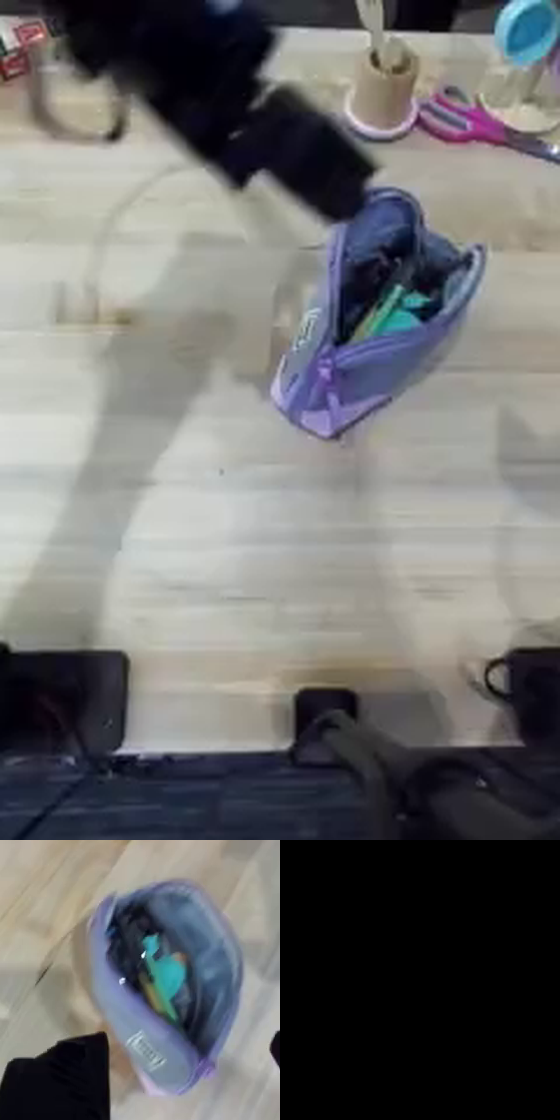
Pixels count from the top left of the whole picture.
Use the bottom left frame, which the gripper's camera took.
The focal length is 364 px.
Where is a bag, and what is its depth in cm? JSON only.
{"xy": [191, 953], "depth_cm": 37.4}
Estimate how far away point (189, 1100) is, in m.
0.419
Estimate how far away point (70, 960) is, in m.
0.388
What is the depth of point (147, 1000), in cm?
37.8
